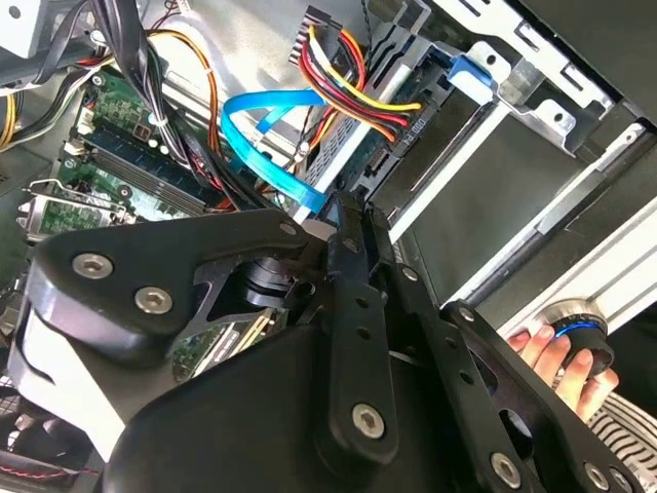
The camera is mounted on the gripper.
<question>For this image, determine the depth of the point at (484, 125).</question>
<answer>15.9 centimeters, roughly.</answer>
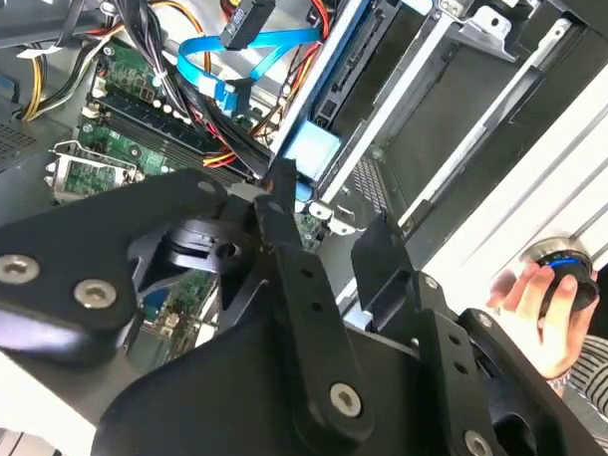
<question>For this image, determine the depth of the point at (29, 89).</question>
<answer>34.0 centimeters, roughly.</answer>
